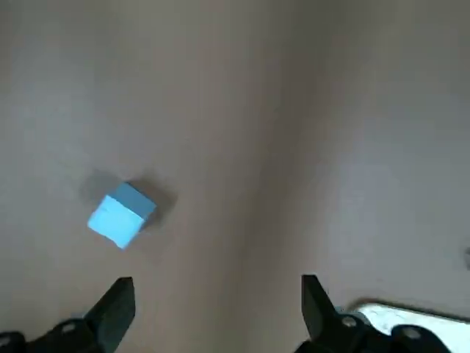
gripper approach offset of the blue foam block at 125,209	9 inches
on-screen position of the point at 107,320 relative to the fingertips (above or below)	below
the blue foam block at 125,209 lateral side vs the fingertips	left
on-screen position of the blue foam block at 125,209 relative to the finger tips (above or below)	above
